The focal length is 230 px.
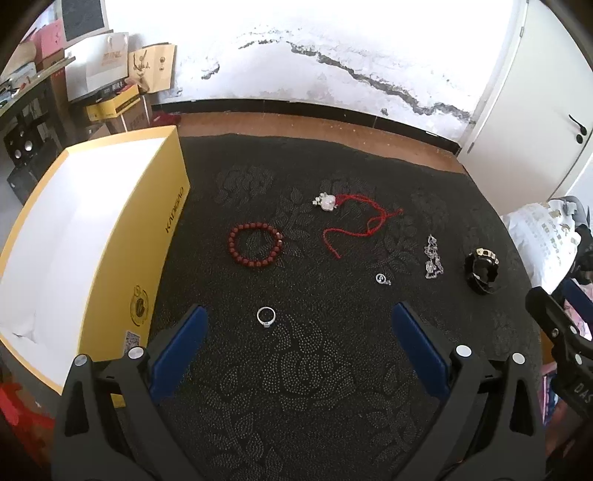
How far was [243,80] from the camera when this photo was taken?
1.19m

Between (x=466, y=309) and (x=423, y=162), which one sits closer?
(x=466, y=309)

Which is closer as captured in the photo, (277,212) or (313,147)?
(277,212)

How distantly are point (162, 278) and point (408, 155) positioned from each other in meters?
1.54

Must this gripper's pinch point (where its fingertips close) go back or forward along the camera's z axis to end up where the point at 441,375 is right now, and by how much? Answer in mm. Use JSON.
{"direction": "back", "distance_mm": 73}

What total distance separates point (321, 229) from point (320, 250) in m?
0.03

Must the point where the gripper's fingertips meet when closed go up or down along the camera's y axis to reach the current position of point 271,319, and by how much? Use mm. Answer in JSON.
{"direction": "down", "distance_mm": 47}

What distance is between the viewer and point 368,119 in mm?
1401

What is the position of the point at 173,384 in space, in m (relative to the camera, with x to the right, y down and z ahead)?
(-0.047, 0.055, 0.064)

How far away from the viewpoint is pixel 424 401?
0.18 metres

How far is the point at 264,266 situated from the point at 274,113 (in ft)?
4.79

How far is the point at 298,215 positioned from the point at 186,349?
246 mm

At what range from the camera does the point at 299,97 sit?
4.284 feet

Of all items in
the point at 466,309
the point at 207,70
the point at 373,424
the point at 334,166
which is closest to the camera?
the point at 373,424

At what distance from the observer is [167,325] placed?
20.1 cm

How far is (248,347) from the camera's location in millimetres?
204

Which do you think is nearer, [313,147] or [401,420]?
[401,420]

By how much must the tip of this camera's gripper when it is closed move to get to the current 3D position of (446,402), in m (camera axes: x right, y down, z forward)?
(0.044, 0.013, -0.087)

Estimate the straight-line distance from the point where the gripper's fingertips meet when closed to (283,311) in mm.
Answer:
109

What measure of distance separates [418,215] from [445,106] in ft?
5.20

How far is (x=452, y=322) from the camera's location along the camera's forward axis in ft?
0.78

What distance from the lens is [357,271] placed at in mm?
267

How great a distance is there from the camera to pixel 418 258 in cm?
29.0

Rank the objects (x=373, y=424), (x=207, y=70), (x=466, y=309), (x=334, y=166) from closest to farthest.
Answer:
(x=373, y=424) → (x=466, y=309) → (x=334, y=166) → (x=207, y=70)

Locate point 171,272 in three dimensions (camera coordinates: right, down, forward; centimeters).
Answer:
(-14.7, 3.9, 23.6)

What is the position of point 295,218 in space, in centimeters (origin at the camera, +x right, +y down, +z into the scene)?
(-0.3, -2.8, 30.3)

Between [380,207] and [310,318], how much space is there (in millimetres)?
206
